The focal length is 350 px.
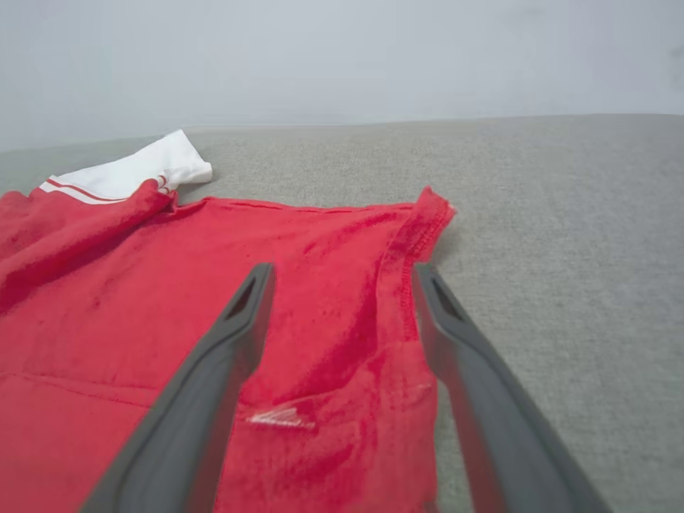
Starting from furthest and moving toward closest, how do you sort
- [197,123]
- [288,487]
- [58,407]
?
[197,123] → [58,407] → [288,487]

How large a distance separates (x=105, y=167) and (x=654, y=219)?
44.9cm

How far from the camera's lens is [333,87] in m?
0.52

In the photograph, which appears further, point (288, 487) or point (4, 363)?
point (4, 363)

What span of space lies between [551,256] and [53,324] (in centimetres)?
28.9

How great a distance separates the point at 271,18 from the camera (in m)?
0.47

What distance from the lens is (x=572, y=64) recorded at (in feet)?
1.51

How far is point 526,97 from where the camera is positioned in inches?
19.50

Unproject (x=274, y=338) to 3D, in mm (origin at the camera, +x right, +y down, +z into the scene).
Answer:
(-33, 40, 172)

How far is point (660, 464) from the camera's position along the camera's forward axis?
0.12 meters

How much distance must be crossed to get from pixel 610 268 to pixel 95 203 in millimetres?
365

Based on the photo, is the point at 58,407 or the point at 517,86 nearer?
the point at 58,407

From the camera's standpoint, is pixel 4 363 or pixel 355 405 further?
pixel 4 363

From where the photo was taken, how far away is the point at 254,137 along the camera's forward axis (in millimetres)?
387

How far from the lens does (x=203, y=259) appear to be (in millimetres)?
219

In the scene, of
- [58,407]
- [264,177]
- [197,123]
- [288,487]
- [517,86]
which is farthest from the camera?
[197,123]

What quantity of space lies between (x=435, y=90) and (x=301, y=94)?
20.1cm

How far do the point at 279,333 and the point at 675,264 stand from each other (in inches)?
8.55

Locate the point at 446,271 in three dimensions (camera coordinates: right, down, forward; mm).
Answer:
(58, 8, 196)

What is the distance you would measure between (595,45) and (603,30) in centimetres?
1.8

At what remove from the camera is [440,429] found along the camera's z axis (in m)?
0.14

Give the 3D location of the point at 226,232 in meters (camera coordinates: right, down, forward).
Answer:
(-0.079, -0.016, 0.236)

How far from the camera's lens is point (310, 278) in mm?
191
